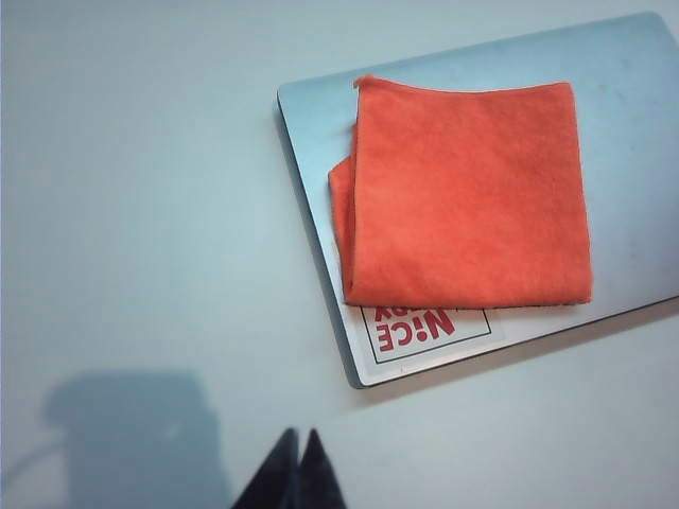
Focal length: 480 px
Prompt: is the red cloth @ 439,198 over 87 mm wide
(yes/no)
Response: Yes

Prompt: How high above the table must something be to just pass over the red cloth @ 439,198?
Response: About 52 mm

